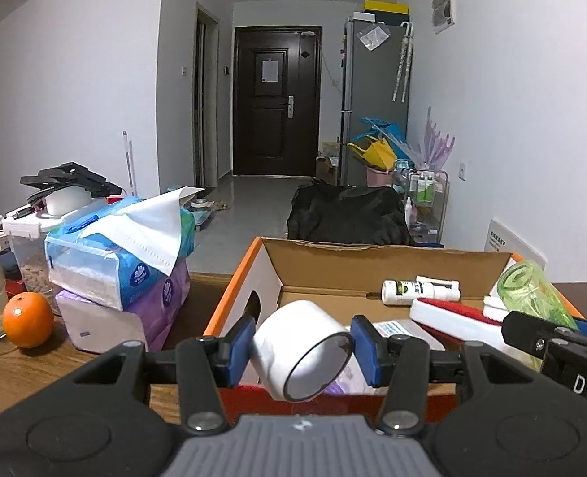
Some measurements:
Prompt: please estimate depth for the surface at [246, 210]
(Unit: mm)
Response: around 3175 millimetres

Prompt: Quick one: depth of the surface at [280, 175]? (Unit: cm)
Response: around 463.2 centimetres

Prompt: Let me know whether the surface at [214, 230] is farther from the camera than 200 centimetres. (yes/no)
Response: yes

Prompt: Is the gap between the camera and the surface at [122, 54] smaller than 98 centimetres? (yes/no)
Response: no

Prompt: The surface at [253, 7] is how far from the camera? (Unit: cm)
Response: around 372.6 centimetres

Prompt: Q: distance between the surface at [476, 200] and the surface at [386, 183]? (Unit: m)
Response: around 0.944 metres

